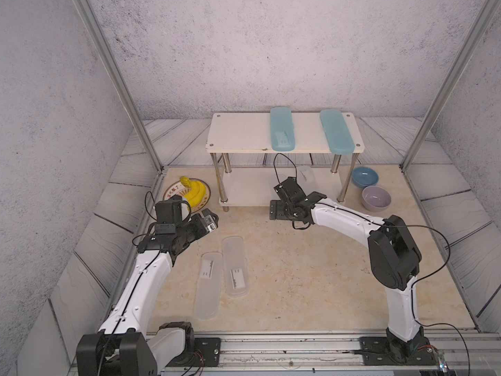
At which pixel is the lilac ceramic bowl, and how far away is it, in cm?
(374, 198), 107.7 cm
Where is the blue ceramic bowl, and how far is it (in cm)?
(363, 177), 116.9 cm
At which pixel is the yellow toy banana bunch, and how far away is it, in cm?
(195, 193), 106.5 cm
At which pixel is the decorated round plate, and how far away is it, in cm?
(176, 188), 114.5 cm
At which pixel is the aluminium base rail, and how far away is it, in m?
(468, 356), 0.720 m
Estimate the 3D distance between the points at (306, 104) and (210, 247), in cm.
66.5
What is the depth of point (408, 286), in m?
0.56
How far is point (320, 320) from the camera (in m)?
0.81
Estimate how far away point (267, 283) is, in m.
0.88
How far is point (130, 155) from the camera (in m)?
1.04
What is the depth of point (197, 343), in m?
0.76
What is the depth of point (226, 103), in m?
1.03
